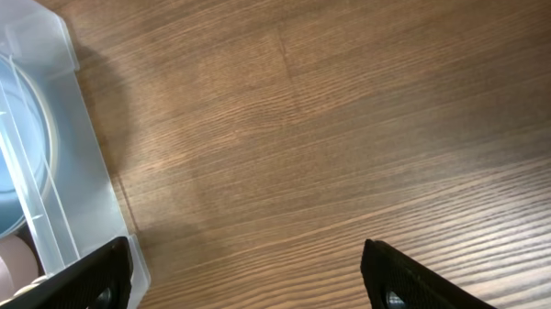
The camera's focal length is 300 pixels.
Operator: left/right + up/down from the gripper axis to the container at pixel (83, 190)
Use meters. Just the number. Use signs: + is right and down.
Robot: (-0.174, 0.096)
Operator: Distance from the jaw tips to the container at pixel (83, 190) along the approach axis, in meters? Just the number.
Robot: 0.179
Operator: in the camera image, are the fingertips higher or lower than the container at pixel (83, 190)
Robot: lower
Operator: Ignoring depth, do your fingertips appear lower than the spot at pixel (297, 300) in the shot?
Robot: no
